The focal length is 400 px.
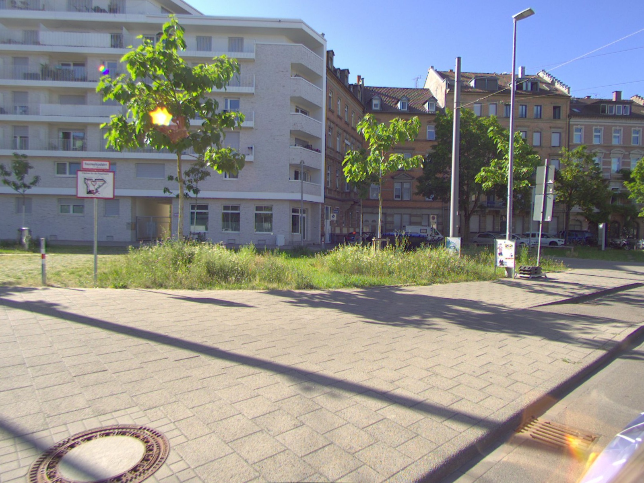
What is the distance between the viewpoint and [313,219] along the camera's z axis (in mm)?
37676

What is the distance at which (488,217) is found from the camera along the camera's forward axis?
2008 inches

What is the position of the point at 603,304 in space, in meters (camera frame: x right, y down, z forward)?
(6.64, 1.42, 9.68)

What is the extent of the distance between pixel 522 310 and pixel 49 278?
33.1 ft

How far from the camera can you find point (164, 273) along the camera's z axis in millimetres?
9272

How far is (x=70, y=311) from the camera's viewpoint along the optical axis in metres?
5.90

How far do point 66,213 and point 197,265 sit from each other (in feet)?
101

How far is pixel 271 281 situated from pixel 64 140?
31413 millimetres

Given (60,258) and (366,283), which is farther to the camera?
(60,258)

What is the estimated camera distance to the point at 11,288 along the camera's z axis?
7523 millimetres

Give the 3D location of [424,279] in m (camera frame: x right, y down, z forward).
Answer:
(2.78, 0.99, 11.05)

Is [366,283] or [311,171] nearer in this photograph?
[366,283]

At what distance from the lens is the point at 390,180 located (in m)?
49.7

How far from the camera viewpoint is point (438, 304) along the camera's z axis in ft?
25.9

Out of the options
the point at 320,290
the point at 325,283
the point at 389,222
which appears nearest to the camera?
the point at 320,290

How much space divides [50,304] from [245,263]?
5.36m

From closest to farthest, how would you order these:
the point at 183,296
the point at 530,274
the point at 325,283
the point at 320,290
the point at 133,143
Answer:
the point at 183,296
the point at 320,290
the point at 325,283
the point at 133,143
the point at 530,274

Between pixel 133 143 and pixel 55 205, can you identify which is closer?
pixel 133 143

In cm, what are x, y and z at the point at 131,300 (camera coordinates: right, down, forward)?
(-330, 99, 683)

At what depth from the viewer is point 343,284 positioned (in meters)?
9.69

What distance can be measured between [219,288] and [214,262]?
4.66ft

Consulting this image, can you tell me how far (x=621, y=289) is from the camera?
486 inches

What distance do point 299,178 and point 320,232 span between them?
17.1 ft
